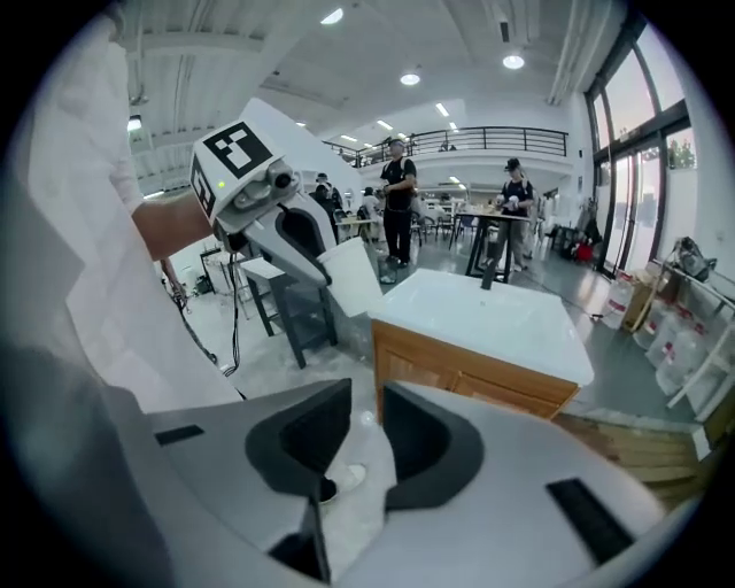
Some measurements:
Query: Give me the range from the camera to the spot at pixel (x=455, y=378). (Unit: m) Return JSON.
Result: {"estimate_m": 0.408}
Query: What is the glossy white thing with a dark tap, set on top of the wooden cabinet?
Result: It is a sink basin.
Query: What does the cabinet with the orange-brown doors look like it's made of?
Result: Wood.
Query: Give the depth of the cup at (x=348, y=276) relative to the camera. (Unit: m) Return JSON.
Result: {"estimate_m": 0.196}
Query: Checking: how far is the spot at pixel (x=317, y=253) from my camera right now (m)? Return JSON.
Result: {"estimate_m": 0.198}
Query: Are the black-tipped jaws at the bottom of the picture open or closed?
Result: The jaws are open, with a gap between them.
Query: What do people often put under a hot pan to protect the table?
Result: A trivet.
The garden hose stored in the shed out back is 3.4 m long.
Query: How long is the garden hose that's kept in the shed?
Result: 3.4 m.
